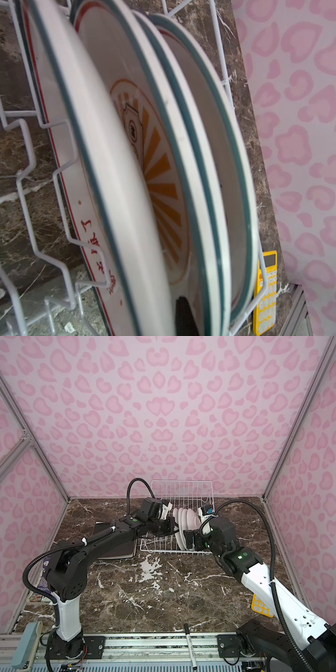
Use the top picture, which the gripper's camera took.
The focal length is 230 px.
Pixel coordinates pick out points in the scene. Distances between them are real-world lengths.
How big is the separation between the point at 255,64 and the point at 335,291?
56.1 centimetres

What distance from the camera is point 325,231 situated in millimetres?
549

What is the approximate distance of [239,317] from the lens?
0.316 ft

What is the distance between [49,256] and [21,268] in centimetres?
2.1

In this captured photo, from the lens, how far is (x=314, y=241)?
0.571 metres

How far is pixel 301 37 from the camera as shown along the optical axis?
0.502m

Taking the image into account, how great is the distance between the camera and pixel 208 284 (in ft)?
0.214

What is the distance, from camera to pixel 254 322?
412 millimetres

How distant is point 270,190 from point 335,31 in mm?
344

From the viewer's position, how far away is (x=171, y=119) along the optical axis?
0.066 m

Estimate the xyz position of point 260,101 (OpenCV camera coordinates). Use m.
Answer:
(0.233, -0.154, 0.584)

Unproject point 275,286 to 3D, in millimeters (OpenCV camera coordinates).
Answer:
(220, 229, 464)

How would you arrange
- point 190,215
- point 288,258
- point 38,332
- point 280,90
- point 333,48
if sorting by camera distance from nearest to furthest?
point 190,215 → point 38,332 → point 333,48 → point 280,90 → point 288,258

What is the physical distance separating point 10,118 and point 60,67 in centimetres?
18.1

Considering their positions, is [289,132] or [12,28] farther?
[289,132]

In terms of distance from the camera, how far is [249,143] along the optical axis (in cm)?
48.8

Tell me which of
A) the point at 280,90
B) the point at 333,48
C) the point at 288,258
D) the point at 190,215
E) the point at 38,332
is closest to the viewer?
the point at 190,215

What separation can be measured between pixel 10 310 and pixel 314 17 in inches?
25.55

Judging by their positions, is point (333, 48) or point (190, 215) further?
point (333, 48)

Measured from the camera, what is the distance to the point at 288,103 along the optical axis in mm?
545

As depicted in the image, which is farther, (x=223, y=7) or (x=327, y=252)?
(x=327, y=252)

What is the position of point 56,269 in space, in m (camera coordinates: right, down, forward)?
(-0.101, 0.086, 0.203)

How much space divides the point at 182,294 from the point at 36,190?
0.551 feet
